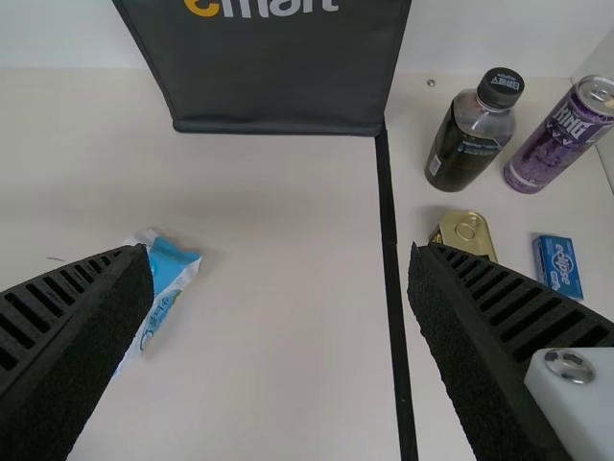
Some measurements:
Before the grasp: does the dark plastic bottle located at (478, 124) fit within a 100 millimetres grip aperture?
yes

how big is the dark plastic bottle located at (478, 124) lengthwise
161 millimetres

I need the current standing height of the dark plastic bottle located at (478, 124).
163 millimetres

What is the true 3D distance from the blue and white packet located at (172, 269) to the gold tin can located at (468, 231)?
335 millimetres

